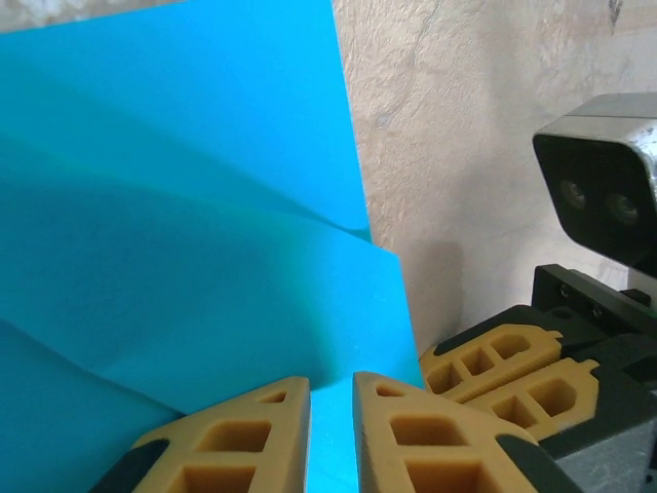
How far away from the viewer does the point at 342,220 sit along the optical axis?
0.093 meters

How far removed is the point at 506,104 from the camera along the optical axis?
0.146m

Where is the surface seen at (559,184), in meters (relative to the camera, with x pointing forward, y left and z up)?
(0.125, -0.074, 0.019)

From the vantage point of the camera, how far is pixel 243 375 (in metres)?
0.080

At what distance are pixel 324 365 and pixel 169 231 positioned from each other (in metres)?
0.052

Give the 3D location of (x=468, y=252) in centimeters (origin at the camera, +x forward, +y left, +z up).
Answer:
(14.9, -5.4, -0.3)

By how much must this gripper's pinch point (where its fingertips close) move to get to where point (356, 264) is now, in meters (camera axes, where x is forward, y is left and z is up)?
(0.003, -0.007, 0.029)

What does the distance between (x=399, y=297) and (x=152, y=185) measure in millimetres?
75

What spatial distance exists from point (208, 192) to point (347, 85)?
0.134 ft

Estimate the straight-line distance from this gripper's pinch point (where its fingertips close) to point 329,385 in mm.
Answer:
6

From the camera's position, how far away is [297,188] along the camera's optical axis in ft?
0.266

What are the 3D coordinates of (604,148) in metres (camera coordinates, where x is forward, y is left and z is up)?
(0.100, -0.071, 0.024)

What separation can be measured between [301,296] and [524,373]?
3.02 inches

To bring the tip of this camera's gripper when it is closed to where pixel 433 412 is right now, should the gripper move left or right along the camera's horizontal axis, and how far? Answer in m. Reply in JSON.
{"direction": "right", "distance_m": 0.019}

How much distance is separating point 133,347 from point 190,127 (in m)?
0.036

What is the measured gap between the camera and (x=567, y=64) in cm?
18.4

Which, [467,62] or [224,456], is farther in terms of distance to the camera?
[467,62]

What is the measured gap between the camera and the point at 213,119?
0.213 feet

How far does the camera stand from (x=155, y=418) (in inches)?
2.69

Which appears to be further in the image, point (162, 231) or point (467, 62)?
point (467, 62)

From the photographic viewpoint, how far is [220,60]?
6.4cm

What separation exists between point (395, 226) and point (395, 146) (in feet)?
0.072

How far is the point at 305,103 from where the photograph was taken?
0.256ft

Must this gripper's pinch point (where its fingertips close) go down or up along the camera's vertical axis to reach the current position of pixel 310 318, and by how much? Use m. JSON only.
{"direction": "up", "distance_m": 0.017}

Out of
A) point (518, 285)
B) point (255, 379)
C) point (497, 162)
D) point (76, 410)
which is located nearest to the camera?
point (76, 410)

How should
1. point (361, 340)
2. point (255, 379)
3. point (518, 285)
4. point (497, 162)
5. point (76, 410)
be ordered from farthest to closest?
1. point (518, 285)
2. point (497, 162)
3. point (361, 340)
4. point (255, 379)
5. point (76, 410)
